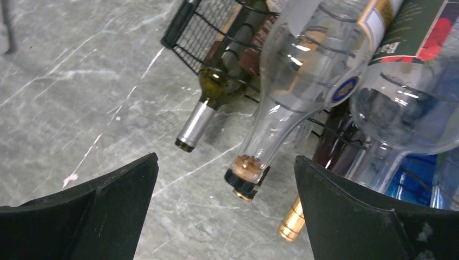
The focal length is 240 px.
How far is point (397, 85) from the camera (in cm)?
18.1
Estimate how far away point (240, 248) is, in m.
0.360
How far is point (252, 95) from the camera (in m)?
0.367
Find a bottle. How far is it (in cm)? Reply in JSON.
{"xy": [319, 49], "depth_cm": 18.5}
